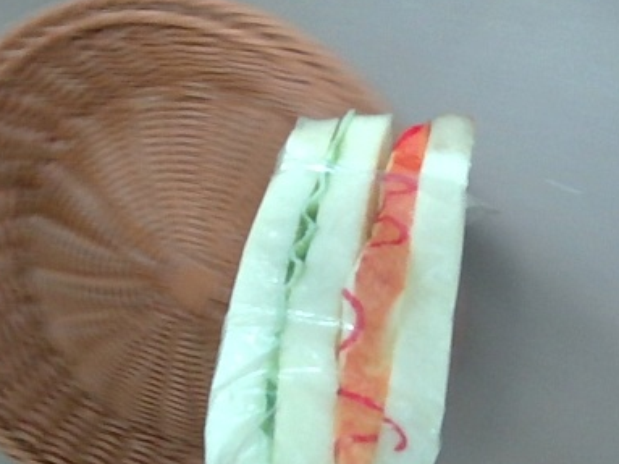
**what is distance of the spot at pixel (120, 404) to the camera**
About 392mm

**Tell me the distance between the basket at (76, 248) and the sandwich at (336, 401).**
About 294mm

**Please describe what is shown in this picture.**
The picture shows a sandwich in clear wrapping, with green and orange-red fillings, in front of a brown wicker basket against a plain grey background.

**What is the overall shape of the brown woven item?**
Round

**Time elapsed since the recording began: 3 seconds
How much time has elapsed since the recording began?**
The elapsed time since the recording began is 3 seconds.

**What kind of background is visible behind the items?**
A plain grey surface

